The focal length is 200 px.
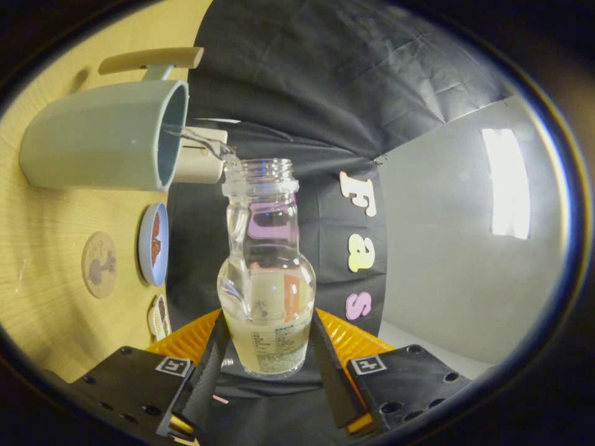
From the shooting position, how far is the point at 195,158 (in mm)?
370

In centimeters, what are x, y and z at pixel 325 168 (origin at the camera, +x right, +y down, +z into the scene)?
(17.8, -39.3, 122.6)

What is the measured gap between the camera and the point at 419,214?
1.416 meters

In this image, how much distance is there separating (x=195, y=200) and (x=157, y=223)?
42.3cm

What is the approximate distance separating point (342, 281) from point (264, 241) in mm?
1106

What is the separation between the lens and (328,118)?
0.929 m

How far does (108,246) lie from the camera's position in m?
0.183

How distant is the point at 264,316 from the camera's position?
0.096m

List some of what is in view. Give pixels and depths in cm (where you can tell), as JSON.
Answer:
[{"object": "pale green cup", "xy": [106, 143]}, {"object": "wooden table", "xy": [32, 248]}, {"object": "wooden handle", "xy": [150, 61]}, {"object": "small blue dish", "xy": [154, 244]}, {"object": "round brown coaster", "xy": [99, 265]}, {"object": "cream block", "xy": [201, 161], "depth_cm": 37.9}]

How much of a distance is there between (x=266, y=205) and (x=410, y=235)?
5.419 feet

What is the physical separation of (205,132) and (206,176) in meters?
0.165

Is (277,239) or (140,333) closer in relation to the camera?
(277,239)

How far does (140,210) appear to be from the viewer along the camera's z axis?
32.8 cm

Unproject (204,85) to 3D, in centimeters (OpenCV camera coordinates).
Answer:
(-34.5, -64.5, 56.5)

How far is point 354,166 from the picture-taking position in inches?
54.42

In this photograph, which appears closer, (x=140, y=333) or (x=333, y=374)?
(x=333, y=374)

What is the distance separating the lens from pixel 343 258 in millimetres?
1139

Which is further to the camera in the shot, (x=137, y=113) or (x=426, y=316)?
(x=426, y=316)
